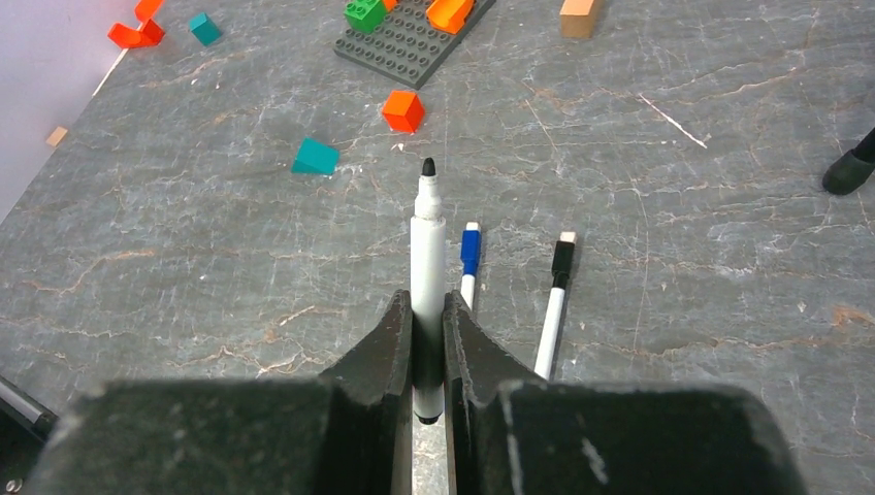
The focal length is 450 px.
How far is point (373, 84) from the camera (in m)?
0.447
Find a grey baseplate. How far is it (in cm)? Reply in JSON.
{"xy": [406, 48], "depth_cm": 44.0}
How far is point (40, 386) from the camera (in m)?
0.423
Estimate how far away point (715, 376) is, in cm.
25.6
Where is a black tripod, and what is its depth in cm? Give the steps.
Location: (851, 169)
Opposite edges: (845, 154), (867, 179)
Apparent size = √((867 − 845)² + (179 − 154)²) = 33 px
Physical size ≈ 1.9 cm
Depth = focal length × physical size ÷ apparent size = 450 × 1.9 ÷ 33 = 25.9 cm
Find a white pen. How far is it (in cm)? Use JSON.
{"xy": [426, 222], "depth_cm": 11.0}
